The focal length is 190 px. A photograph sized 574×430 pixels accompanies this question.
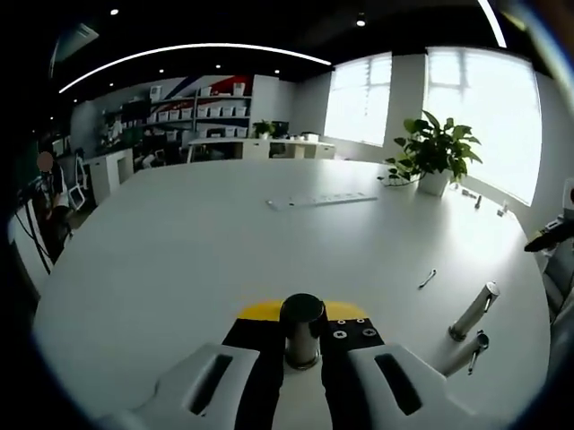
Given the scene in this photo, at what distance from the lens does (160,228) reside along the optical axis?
0.810 ft

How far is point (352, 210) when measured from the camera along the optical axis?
393 millimetres

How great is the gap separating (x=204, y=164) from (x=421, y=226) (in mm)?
806

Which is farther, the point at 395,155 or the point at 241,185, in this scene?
the point at 395,155

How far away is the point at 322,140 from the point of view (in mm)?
4132

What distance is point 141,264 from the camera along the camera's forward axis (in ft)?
0.56

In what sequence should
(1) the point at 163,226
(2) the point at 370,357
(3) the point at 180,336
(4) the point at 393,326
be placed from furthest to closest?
(1) the point at 163,226
(4) the point at 393,326
(3) the point at 180,336
(2) the point at 370,357

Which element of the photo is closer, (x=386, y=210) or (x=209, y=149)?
(x=386, y=210)

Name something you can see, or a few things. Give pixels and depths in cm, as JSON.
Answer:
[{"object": "bare pin", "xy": [303, 329], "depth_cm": 8.5}]

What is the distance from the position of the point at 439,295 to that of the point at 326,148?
3.26 m

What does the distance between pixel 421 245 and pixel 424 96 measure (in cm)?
279.4

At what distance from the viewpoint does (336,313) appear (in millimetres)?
90

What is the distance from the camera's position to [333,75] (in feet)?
11.32

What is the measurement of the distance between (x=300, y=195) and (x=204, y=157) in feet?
14.90

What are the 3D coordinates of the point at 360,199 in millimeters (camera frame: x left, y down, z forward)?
(-157, -51, 466)

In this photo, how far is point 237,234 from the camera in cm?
26.4

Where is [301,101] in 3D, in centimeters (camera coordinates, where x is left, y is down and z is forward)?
(-7.2, -335.8, 468.4)

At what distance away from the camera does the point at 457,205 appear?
0.60m
